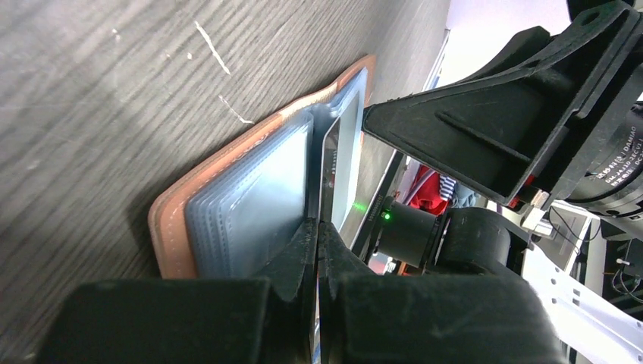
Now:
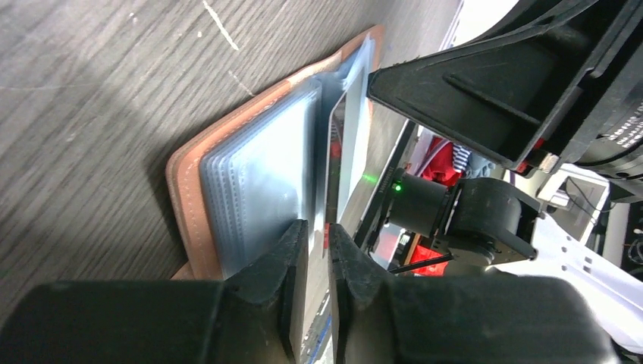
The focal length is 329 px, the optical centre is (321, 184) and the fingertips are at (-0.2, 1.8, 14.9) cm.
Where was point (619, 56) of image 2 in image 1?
[602, 99]
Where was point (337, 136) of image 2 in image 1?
[330, 165]
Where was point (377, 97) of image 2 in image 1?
[371, 131]
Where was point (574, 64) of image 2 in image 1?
[560, 105]
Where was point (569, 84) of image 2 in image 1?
[557, 124]
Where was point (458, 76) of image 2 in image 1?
[450, 113]
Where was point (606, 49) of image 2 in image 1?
[590, 92]
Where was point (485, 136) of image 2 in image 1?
[477, 171]
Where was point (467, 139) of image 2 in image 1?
[459, 174]
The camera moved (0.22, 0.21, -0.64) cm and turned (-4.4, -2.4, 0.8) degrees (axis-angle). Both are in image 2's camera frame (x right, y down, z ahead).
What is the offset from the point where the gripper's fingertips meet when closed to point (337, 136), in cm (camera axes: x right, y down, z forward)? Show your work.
In image 1: (330, 165)
Lens distortion: small
Corrected for the turn = (330, 165) rotated by (4.4, 2.4, -0.8) degrees = (343, 139)
Parallax in x = 343 - 337 = 6 px, too small to triangulate
Depth by eye: about 14.6 cm
Right of the camera = (x - centre x) * depth / focal length = (337 - 321) * 14.6 / 329 = 0.7 cm
Down from the camera = (y - centre y) * depth / focal length = (136 - 184) * 14.6 / 329 = -2.1 cm
From the fingertips = (right, down, depth) - fingertips = (0.7, -2.1, 14.6) - (-0.2, 1.8, 14.9) = (0.9, -3.9, -0.3) cm
Would closing now pinch that exact spot? no
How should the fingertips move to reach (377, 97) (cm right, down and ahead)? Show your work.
In image 1: (371, 131)
Lens distortion: small
Corrected for the turn = (371, 131) rotated by (4.4, 2.4, -0.8) degrees = (385, 103)
Parallax in x = 385 - 377 = 8 px, too small to triangulate
Depth by eye: about 15.9 cm
Right of the camera = (x - centre x) * depth / focal length = (377 - 321) * 15.9 / 329 = 2.7 cm
Down from the camera = (y - centre y) * depth / focal length = (97 - 184) * 15.9 / 329 = -4.2 cm
From the fingertips = (right, down, depth) - fingertips = (2.7, -4.2, 15.9) - (-0.2, 1.8, 14.9) = (2.9, -6.0, 1.0) cm
Would closing now pinch that exact spot? no
